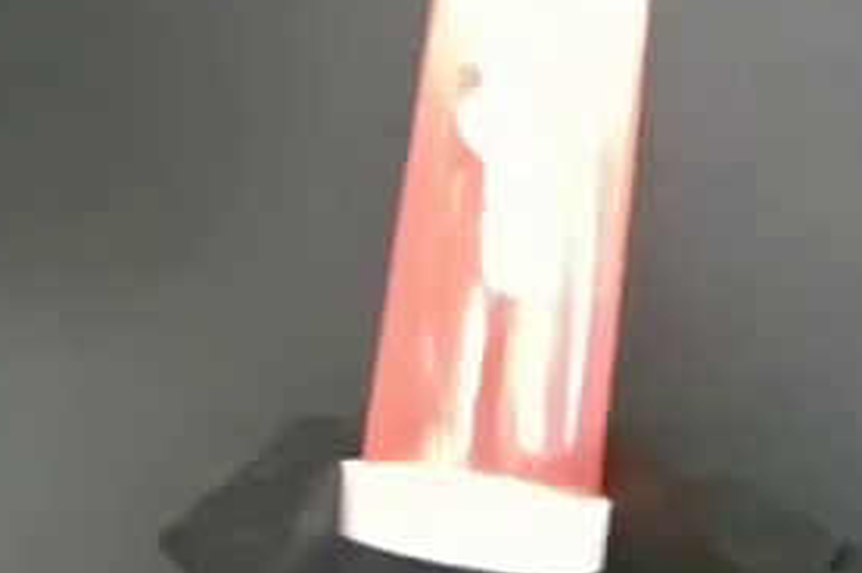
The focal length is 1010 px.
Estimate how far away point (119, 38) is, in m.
0.125
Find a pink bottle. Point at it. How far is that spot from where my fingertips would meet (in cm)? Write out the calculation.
Where the fingertips would meet: pixel (459, 451), depth ≈ 10.9 cm
Pink bottle: pixel (511, 210), depth ≈ 10.1 cm
Ahead = object depth - fingertip depth = 10.1 - 10.9 = -0.8 cm
Right of the fingertips ≈ 0.4 cm
Down from the fingertips ≈ -2.5 cm
Straight-line distance = √(ahead² + right² + down²) = √((-0.8)² + 0.4² + (-2.5)²) = 2.7 cm
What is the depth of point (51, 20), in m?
0.127
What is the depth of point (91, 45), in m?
0.126
